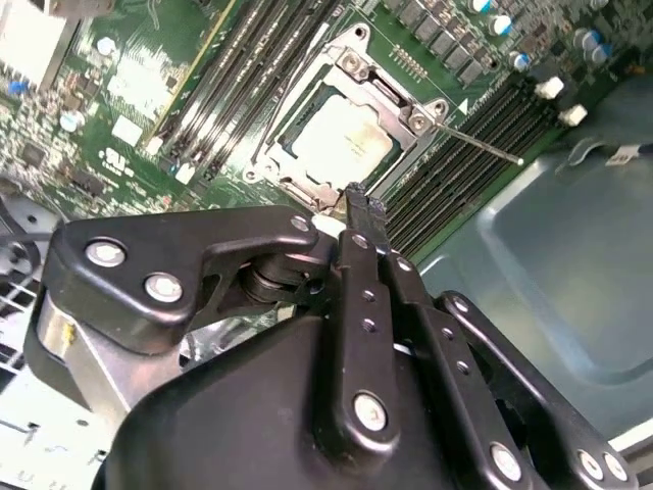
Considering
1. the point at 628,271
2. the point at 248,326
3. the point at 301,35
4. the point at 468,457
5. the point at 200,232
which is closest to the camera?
the point at 468,457

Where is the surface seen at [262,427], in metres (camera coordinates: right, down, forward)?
(-0.009, 0.028, 0.060)

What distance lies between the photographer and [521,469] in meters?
0.065

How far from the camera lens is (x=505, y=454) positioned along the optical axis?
0.066 m

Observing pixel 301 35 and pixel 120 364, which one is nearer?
pixel 120 364

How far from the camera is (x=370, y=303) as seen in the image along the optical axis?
0.090 m

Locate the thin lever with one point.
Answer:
[474, 142]

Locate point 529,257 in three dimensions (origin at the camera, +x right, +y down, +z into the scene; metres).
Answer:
(0.099, 0.007, 0.196)

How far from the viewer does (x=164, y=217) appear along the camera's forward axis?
0.285 ft

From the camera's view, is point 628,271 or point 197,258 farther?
point 628,271

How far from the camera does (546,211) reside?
20.4 centimetres

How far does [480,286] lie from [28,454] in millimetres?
272

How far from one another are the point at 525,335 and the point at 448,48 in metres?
0.138

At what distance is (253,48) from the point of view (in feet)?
0.637

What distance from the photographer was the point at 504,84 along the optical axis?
20.6 centimetres

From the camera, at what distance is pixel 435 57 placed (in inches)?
7.85

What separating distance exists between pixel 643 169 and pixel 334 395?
0.181m
